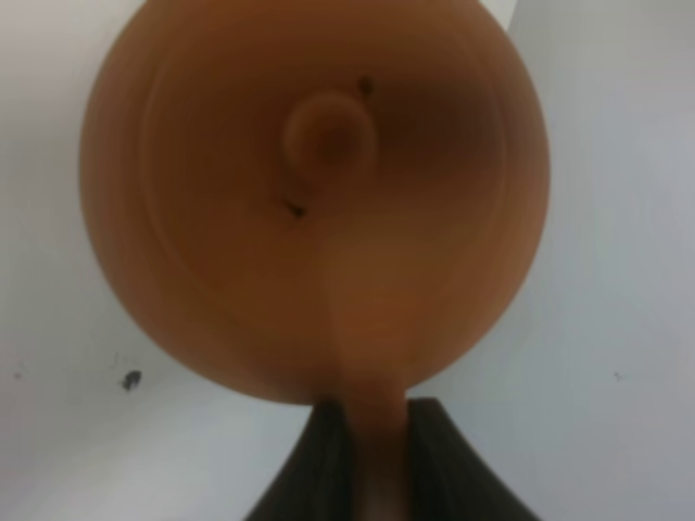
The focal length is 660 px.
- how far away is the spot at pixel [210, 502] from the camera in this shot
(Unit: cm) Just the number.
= 29.0
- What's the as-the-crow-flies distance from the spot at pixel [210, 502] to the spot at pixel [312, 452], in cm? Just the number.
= 21.6
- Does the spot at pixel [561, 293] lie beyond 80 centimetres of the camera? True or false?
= false
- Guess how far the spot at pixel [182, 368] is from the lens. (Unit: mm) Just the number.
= 249
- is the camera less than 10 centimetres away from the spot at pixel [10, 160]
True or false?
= false
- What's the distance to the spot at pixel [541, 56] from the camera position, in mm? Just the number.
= 347
